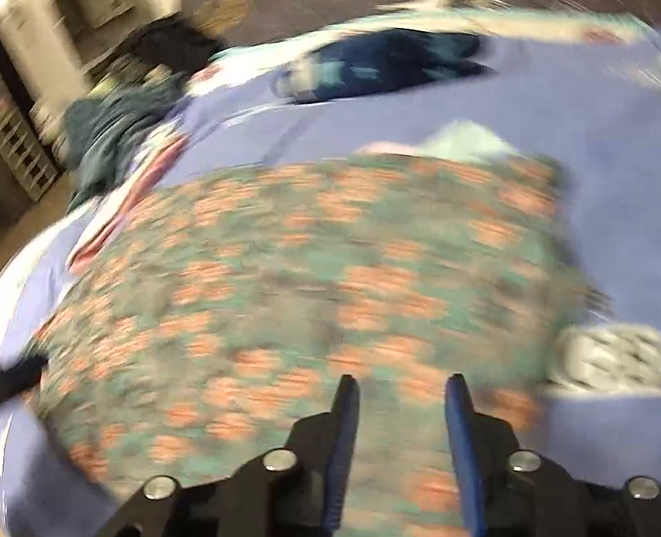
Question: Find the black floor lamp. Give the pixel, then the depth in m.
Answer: This image doesn't seem to have a black floor lamp in it.

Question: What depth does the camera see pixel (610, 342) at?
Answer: about 0.156 m

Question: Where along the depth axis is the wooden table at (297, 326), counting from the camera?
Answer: I'd need a view that shows the wooden table, and this one doesn't.

